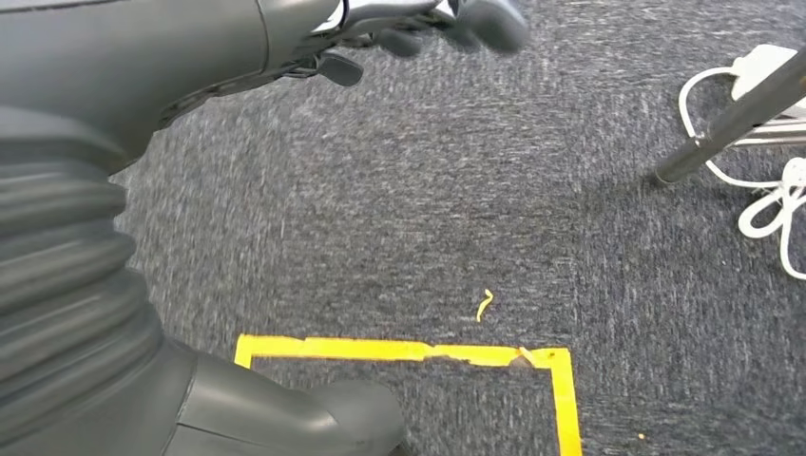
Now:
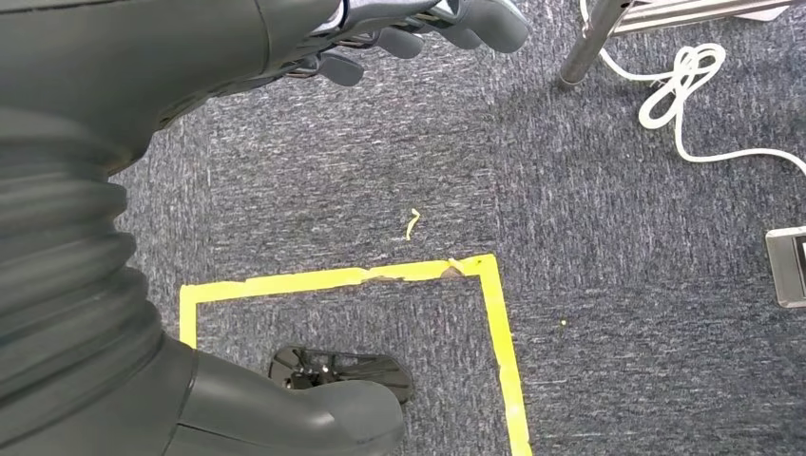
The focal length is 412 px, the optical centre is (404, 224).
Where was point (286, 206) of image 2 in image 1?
[356, 269]
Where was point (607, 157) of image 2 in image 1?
[700, 261]
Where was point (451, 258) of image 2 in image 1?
[522, 347]
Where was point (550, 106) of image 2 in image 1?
[640, 201]
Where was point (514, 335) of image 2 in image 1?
[584, 442]
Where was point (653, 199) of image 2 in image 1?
[751, 313]
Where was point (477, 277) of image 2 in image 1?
[548, 371]
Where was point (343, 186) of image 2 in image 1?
[416, 256]
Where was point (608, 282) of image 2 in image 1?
[695, 399]
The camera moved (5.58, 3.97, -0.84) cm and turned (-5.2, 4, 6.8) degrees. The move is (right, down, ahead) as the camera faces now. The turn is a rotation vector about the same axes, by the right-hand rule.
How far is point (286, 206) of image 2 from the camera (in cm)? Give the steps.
In image 1: (356, 269)
Lens distortion: small
Without the rotation = (356, 269) rotated by (5.2, -4, -6.8) degrees = (331, 239)
Shift in x = 331 - 286 = 45 px
Pixels from centre = 331 - 404 = -73 px
Depth = (focal length · move right - pixels from centre · move ahead) / shift = (412 · 5.58 - (-73) · (-0.84)) / 45 = (2298.96 - 61.32) / 45 = 2237.64 / 45 = 49.7 cm
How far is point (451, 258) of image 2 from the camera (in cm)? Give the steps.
In image 1: (522, 347)
Lens distortion: small
Without the rotation = (522, 347) rotated by (5.2, -4, -6.8) degrees = (500, 293)
Shift in x = 500 - 451 = 49 px
Pixels from centre = 500 - 404 = 96 px
Depth = (focal length · move right - pixels from centre · move ahead) / shift = (412 · 5.58 - 96 · (-0.84)) / 49 = (2298.96 - (-80.64)) / 49 = 2379.6 / 49 = 48.6 cm
